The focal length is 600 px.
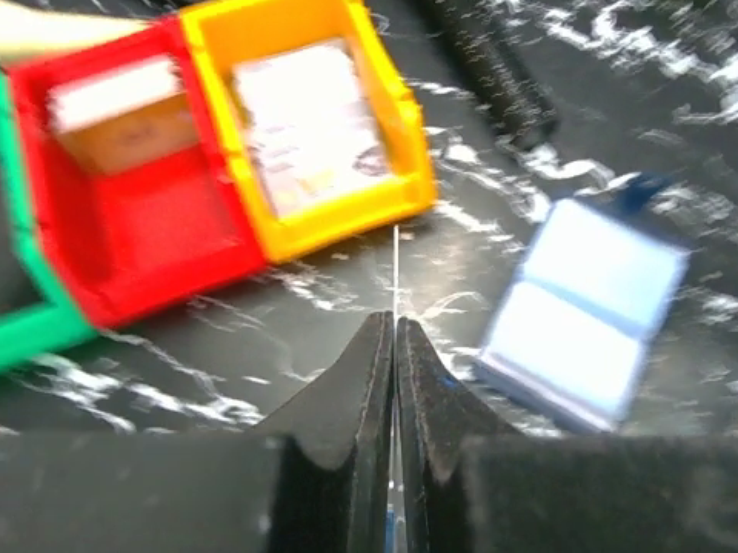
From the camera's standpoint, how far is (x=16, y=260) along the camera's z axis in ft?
1.452

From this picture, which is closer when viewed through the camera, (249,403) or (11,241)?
(249,403)

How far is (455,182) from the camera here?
17.65 inches

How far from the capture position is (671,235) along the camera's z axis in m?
0.421

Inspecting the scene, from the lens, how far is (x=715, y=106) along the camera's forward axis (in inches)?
17.86

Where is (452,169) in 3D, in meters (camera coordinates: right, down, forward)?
(0.064, -0.081, 0.451)

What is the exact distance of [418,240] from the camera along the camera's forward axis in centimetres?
43.6

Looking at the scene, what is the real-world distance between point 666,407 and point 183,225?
359 mm

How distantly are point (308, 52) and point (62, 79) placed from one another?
17.6 cm

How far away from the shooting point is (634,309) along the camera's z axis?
39.8 centimetres

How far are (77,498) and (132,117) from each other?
0.440 m

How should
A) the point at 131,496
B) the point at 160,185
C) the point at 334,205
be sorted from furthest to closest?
the point at 160,185 > the point at 334,205 > the point at 131,496

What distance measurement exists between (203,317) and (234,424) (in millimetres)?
78

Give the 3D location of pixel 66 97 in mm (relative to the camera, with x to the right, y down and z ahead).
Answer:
(-211, -125, 425)

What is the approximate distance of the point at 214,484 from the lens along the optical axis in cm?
3.7

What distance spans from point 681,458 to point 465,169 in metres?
0.431

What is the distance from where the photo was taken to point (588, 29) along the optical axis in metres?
0.484

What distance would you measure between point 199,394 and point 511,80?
1.025ft

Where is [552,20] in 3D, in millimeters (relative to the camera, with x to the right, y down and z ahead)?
(154, -215, 489)

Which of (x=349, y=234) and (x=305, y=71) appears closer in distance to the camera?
(x=349, y=234)

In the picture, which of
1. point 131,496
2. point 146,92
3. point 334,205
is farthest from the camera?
point 146,92

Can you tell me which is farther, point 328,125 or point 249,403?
point 328,125

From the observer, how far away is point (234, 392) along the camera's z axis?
41.0 centimetres
